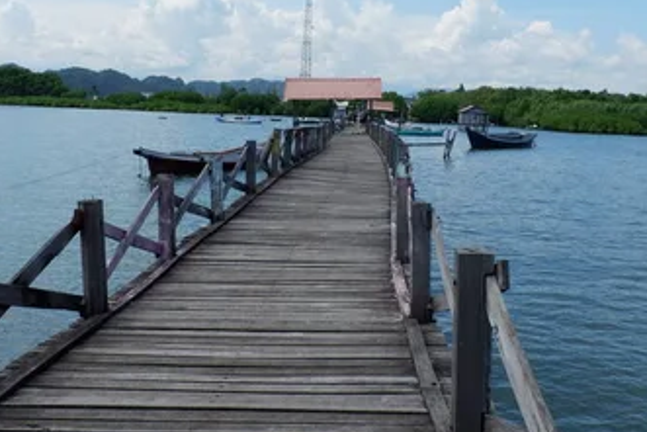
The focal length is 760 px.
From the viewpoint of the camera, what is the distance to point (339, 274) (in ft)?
32.2

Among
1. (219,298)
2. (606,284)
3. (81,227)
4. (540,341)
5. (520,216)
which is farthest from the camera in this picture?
(520,216)

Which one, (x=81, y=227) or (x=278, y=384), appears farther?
(x=81, y=227)

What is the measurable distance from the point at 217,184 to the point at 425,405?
884cm

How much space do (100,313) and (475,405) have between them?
432 centimetres

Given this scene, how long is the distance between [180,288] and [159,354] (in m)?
2.45

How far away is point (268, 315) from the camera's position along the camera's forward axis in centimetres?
790

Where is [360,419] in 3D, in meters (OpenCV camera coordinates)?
(0.25, 1.36, 5.23)

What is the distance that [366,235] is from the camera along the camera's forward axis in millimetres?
12768

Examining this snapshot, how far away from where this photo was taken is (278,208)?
15594 millimetres

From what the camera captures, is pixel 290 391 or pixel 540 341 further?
pixel 540 341

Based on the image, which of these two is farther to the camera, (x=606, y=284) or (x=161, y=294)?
(x=606, y=284)

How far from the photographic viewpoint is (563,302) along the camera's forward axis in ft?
59.0

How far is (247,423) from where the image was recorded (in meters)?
5.21

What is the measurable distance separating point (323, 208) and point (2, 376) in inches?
404

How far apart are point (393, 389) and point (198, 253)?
5874 mm

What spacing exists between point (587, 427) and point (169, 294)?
20.9 ft

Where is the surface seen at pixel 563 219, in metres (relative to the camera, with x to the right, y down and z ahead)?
(10.29, 0.16, 32.35)

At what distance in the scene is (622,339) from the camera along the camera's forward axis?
15186 mm

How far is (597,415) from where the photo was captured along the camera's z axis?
11.5m

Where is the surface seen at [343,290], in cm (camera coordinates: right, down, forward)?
(23, 86, 897)

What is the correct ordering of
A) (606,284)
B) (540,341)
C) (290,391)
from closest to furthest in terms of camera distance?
(290,391) → (540,341) → (606,284)

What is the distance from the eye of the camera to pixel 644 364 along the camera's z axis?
45.0 feet
